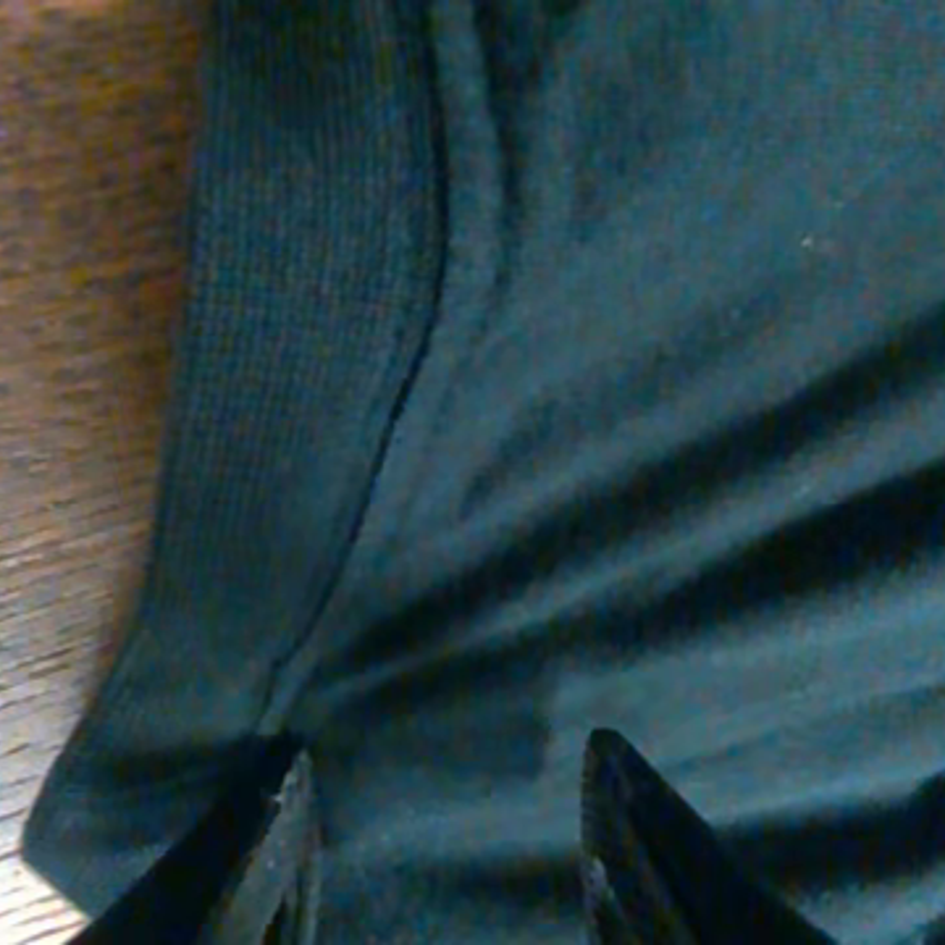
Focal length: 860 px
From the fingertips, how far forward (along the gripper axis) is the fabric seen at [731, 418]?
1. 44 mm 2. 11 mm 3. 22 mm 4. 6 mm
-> 3
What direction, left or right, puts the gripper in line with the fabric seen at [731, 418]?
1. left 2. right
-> 2
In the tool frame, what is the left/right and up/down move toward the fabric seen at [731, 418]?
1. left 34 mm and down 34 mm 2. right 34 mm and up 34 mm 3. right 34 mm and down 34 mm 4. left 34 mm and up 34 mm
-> 2
